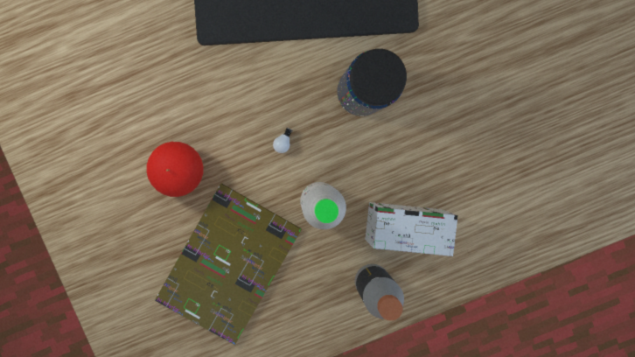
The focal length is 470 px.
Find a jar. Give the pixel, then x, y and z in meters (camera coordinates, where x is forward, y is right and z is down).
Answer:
(372,82), at (0.582, 0.066, -0.117)

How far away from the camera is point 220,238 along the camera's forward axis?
0.709 meters

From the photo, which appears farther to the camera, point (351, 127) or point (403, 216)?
point (351, 127)

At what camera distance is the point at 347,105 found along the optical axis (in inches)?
26.39

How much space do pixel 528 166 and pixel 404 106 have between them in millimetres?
214

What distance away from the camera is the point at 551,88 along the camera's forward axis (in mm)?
740

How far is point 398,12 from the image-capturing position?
0.707 metres

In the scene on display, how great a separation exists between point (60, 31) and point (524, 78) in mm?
706

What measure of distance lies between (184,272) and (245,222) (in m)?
0.121

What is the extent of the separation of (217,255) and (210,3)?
37.9 cm

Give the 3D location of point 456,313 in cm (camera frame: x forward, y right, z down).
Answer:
(171.3, 49.4, 48.5)

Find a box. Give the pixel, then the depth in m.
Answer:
[411, 228], 0.664 m

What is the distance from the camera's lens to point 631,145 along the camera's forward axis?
0.753 m

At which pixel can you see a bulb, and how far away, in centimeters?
(282, 142), 69.3 centimeters

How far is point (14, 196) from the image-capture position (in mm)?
1589

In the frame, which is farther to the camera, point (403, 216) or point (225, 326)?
point (225, 326)

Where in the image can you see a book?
[227, 263]

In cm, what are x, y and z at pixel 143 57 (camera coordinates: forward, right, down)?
(69.7, -26.4, -18.3)

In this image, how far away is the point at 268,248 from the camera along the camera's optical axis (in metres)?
0.714

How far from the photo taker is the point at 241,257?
0.712m
